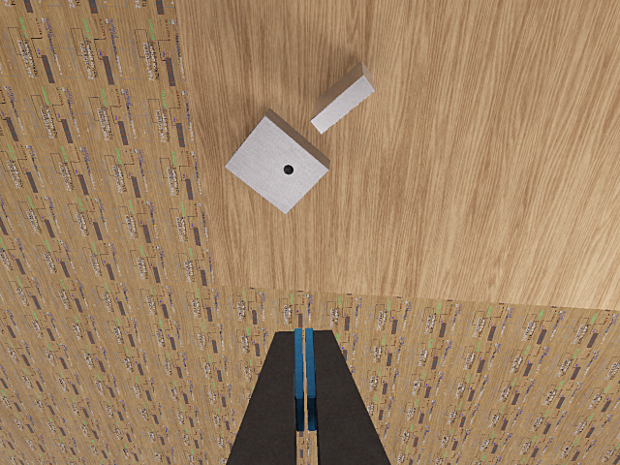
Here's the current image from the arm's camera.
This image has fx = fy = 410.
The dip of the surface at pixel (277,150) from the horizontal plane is 0°.
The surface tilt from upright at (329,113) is 89°.
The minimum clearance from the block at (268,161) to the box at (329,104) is 4 cm.
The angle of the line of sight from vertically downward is 32°.
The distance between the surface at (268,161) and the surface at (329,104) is 12 cm.
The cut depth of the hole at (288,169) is 2 cm.
